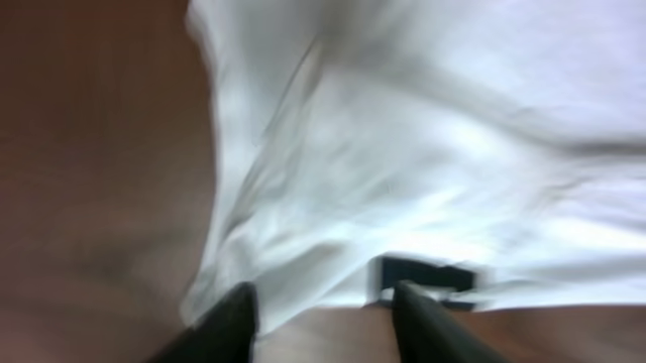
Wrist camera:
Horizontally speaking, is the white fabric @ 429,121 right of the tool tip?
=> yep
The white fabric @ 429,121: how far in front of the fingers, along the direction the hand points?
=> around 138 millimeters
